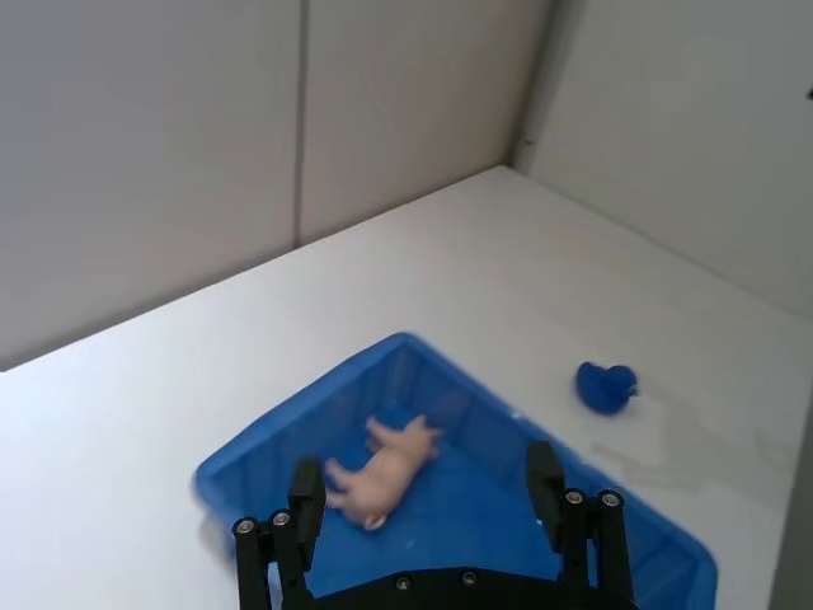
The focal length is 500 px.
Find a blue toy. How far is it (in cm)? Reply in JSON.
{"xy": [605, 386], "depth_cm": 42.6}
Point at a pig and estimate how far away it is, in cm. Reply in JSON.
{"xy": [380, 470], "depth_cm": 32.0}
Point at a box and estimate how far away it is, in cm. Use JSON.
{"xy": [445, 394], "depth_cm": 35.7}
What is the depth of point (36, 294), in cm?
35.4
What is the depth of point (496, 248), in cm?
61.3
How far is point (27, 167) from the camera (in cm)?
30.9
